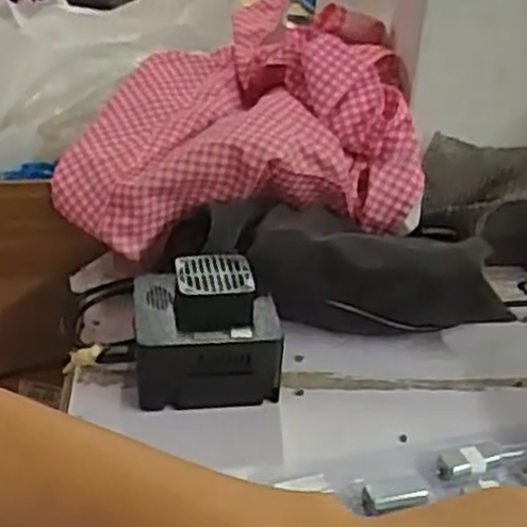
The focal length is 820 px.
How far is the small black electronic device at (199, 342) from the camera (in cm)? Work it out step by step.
Edges: (208, 254), (208, 408)
Real span ≈ 8.6 cm
Span in the image = 408 - 254 = 154 px
Distance = focal length · real span / span in the image = 820 · 8.6 / 154 = 45.8 cm
